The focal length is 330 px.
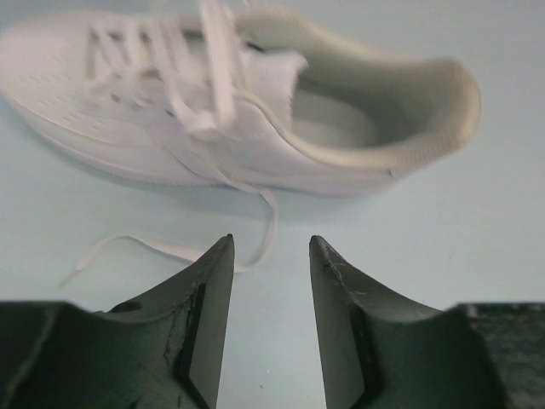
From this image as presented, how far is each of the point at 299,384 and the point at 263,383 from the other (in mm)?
27

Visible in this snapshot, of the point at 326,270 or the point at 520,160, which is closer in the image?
the point at 326,270

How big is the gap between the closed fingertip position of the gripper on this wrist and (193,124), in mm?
67

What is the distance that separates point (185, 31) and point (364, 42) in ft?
0.510

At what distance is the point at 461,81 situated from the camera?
0.478 ft

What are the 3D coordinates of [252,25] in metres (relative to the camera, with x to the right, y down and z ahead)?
(-0.010, -0.079, 0.144)

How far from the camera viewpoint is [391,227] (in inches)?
10.01

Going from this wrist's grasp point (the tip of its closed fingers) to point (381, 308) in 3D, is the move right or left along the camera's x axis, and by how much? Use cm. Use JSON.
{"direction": "right", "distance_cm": 2.6}

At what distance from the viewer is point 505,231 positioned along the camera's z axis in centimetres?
25.7

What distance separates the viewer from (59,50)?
190 mm

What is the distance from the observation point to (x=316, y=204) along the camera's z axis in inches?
9.95

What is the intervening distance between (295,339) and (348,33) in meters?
0.238

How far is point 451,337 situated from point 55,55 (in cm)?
23.5

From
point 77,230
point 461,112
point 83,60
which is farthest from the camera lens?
point 77,230

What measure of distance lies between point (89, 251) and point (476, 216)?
0.973ft

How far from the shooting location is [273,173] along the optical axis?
177mm

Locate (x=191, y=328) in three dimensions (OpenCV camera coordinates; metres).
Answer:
(-0.020, 0.029, 0.078)

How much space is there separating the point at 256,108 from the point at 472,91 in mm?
94

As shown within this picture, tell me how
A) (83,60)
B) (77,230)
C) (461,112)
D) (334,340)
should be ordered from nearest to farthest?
(334,340) < (461,112) < (83,60) < (77,230)

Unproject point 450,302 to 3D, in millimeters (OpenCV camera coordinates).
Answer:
(135, 73, 255)

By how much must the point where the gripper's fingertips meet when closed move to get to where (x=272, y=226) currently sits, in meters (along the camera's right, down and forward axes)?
(0.000, -0.003, 0.102)

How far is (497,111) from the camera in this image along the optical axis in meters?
0.258

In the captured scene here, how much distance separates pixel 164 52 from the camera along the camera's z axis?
0.523 ft

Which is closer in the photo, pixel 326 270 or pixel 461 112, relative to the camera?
pixel 326 270

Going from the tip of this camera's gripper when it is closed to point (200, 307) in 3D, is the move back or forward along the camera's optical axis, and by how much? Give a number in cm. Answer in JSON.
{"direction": "back", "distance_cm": 6.2}

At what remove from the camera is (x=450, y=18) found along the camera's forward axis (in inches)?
10.17

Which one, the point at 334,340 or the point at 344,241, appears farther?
the point at 344,241
